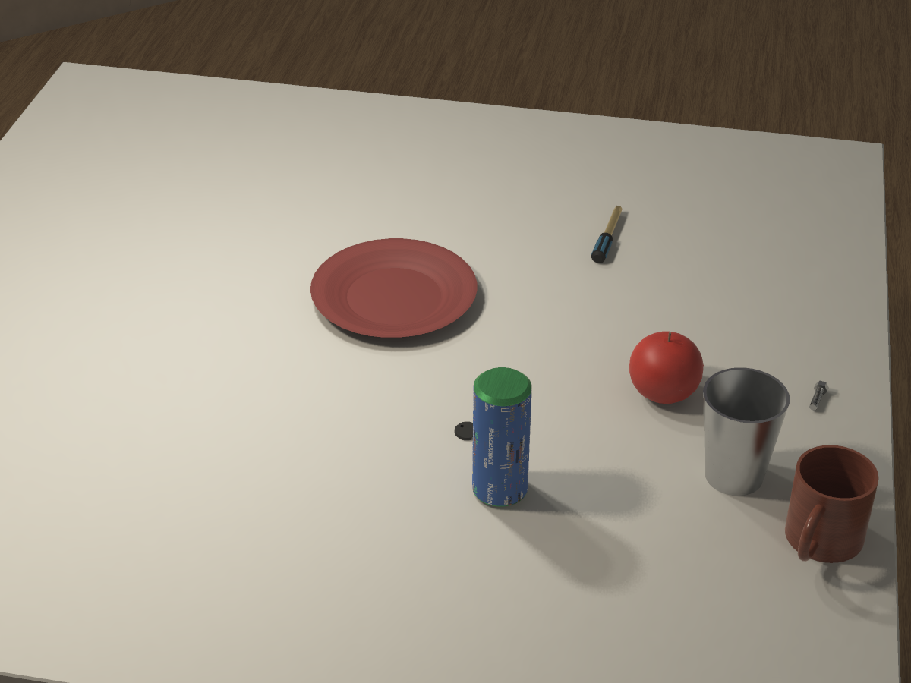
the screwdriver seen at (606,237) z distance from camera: 1.82 metres
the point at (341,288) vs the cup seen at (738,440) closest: the cup seen at (738,440)
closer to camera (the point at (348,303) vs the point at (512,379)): the point at (512,379)
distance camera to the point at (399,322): 1.72 metres
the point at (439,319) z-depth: 1.71 metres
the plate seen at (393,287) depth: 1.77 metres
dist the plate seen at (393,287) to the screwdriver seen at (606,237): 0.25 metres
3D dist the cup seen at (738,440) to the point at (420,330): 0.39 metres
